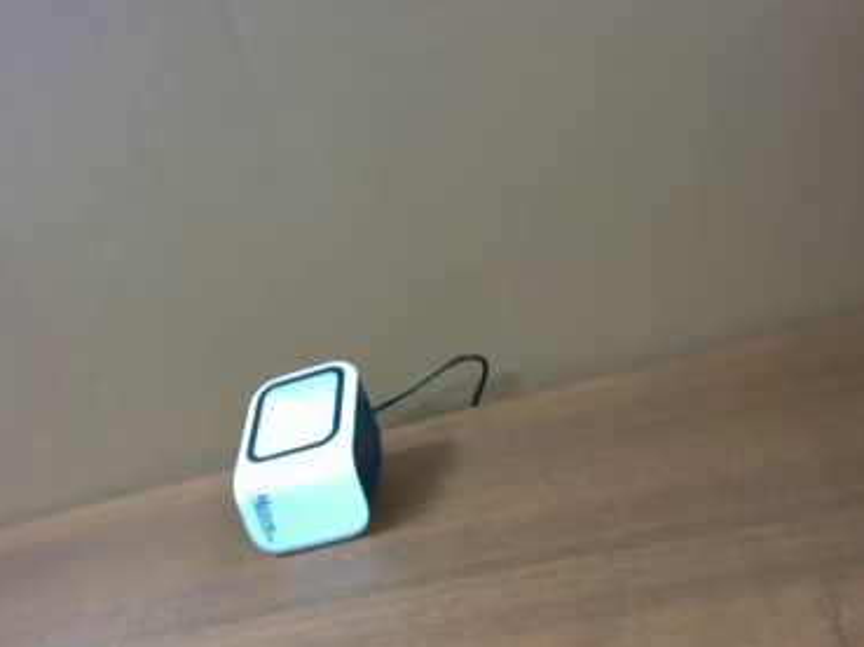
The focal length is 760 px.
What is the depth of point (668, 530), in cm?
41.8
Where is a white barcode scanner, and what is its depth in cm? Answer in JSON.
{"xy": [312, 446], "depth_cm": 51.2}
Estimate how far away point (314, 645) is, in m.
0.426
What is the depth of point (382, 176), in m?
0.585
